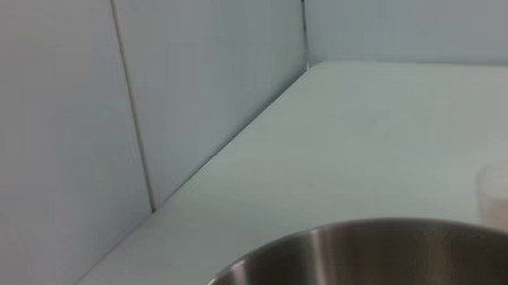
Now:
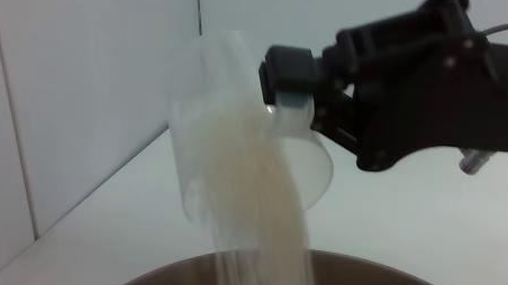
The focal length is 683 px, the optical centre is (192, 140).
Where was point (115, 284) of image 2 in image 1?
[231, 253]
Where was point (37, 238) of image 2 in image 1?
[154, 210]
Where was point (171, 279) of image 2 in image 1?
[293, 248]
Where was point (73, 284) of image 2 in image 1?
[192, 253]
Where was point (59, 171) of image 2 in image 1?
[172, 145]
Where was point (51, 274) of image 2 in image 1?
[170, 243]
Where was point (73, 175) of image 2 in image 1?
[185, 149]
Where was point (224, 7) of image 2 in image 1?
out of view
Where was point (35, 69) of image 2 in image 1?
[149, 48]
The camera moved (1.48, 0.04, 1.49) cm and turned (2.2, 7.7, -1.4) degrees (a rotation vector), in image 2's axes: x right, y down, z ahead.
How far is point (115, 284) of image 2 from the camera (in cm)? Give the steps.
In image 1: (231, 253)
Lens distortion: small
Without the rotation = (231, 253) rotated by (-2.2, -7.7, 1.4) degrees = (136, 280)
Parallax in x = 136 - 115 = 21 px
Pixels from centre = 136 - 192 = -56 px
Depth = (focal length * move right - pixels from centre * move ahead) / parallax = (683 * 1.48 - (-56) * 1.49) / 21 = (1010.84 - (-83.44)) / 21 = 1094.28 / 21 = 52.1 cm
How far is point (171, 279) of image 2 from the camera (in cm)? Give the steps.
In image 1: (293, 248)
Lens distortion: small
Without the rotation = (293, 248) rotated by (-2.2, -7.7, 1.4) degrees = (198, 275)
Parallax in x = 198 - 171 = 27 px
Pixels from centre = 198 - 192 = 6 px
Depth = (focal length * move right - pixels from centre * move ahead) / parallax = (683 * 1.48 - 6 * 1.49) / 27 = (1010.84 - 8.94) / 27 = 1001.9 / 27 = 37.1 cm
